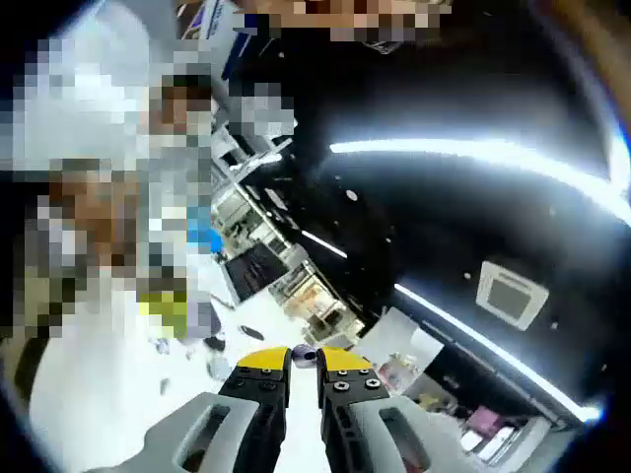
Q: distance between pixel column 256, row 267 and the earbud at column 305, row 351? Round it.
76 cm
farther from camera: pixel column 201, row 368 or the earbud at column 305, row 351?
pixel column 201, row 368
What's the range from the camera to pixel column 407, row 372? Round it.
301 cm
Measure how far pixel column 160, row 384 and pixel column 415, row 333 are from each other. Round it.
444 cm
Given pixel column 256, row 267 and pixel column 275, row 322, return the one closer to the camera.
pixel column 256, row 267
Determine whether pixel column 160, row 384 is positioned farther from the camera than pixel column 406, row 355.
no
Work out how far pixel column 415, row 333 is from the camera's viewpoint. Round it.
359 cm
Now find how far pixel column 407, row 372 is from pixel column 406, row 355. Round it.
38 cm
